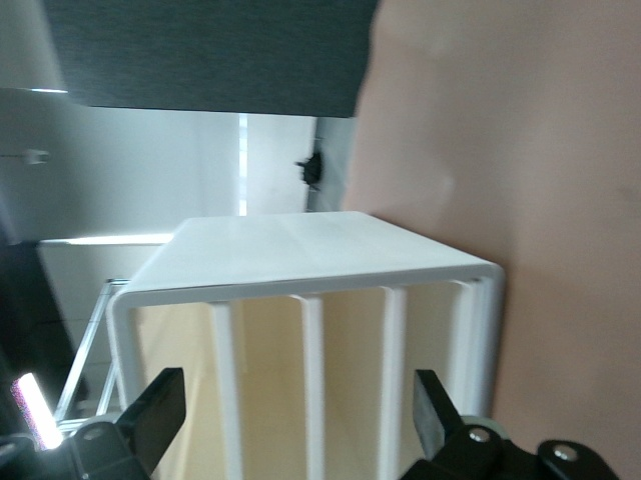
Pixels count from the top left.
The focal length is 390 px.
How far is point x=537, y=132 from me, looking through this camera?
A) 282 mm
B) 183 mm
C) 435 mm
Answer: A
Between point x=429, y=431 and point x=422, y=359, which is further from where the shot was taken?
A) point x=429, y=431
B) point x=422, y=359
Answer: B
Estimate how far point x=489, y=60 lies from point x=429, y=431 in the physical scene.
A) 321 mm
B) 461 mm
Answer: A
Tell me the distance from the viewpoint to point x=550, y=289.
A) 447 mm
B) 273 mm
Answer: B
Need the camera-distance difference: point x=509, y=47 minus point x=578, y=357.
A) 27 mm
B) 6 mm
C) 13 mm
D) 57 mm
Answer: D
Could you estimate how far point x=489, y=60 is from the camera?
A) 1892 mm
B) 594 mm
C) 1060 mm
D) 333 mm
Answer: D
